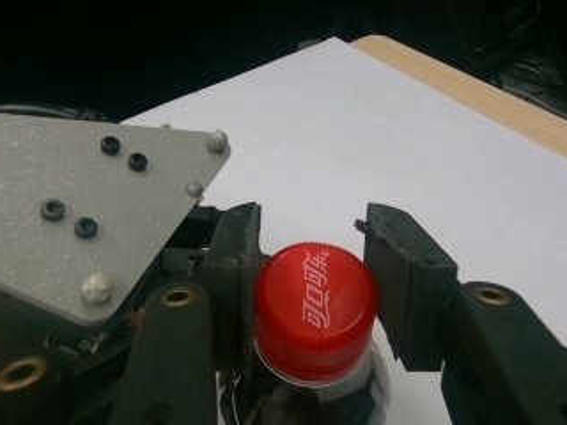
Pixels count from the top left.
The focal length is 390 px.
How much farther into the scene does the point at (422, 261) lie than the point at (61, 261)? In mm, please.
26
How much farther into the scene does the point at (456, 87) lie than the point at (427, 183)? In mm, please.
138
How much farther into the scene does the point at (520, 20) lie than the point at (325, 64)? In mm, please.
1029
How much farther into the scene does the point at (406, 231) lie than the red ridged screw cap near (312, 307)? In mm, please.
20
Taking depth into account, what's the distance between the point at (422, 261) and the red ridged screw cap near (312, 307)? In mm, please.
28
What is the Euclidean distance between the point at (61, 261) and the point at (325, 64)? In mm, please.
524
